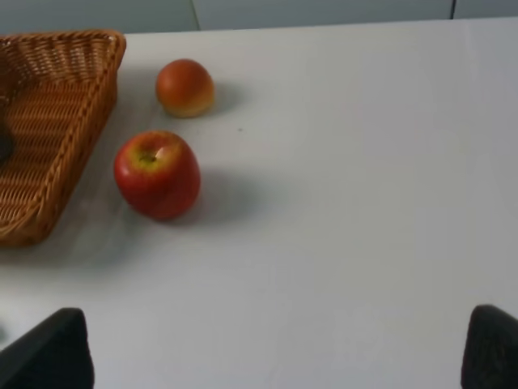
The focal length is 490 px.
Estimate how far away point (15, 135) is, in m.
0.57
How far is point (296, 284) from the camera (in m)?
0.42
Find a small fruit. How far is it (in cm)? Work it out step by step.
Position in the image: (184, 88)
Edges: (155, 88), (214, 88)
Size in pixels = 214 − 155 = 59 px
Actual size ≈ 6.6 cm
Depth = focal length × actual size / size in pixels = 490 × 6.6 / 59 = 54.8 cm
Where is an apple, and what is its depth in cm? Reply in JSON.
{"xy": [158, 173], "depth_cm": 43.6}
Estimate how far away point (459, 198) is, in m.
0.46
